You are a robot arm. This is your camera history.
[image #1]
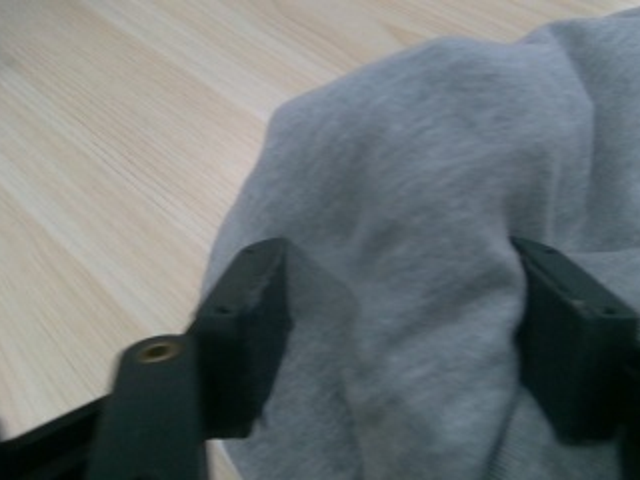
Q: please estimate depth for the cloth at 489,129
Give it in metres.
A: 0.098 m
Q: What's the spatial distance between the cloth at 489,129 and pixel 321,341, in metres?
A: 0.063 m
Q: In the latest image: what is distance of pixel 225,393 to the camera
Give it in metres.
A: 0.073 m
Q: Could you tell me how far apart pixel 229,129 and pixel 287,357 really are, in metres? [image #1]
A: 0.102 m
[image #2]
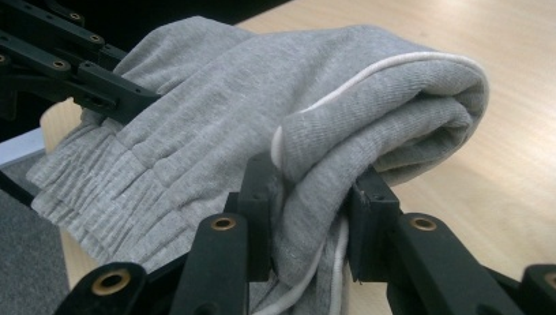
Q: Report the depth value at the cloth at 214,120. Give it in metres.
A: 0.145 m
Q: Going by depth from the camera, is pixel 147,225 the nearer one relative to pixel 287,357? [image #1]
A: no
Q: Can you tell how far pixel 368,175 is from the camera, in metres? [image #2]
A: 0.088 m
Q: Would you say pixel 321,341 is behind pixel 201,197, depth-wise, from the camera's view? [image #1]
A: no
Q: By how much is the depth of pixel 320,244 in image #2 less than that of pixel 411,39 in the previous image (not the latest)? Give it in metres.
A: 0.094 m
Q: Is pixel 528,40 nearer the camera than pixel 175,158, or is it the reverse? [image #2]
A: pixel 175,158
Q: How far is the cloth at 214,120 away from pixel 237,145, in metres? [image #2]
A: 0.030 m
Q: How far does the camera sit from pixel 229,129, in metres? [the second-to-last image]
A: 0.170 m
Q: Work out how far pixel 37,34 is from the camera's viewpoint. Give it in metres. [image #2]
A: 0.165 m
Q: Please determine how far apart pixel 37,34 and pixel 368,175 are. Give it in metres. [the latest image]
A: 0.195 m
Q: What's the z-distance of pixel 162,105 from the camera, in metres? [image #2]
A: 0.159 m
